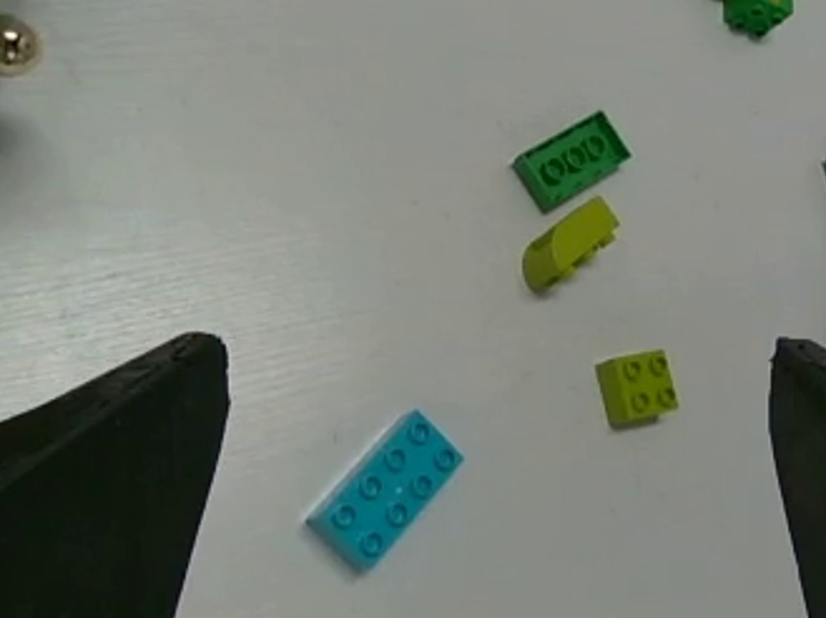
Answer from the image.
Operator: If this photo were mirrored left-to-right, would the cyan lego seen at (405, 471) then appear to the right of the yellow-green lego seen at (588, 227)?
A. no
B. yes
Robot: B.
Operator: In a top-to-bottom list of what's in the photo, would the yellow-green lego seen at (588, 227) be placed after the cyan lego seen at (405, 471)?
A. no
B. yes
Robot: A.
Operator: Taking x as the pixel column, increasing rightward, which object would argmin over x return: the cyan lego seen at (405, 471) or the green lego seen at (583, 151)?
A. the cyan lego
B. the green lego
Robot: A.
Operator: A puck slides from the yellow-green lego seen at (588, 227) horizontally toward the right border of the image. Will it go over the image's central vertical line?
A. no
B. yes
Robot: A.
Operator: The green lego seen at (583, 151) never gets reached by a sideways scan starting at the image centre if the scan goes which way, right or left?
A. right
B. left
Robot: B.
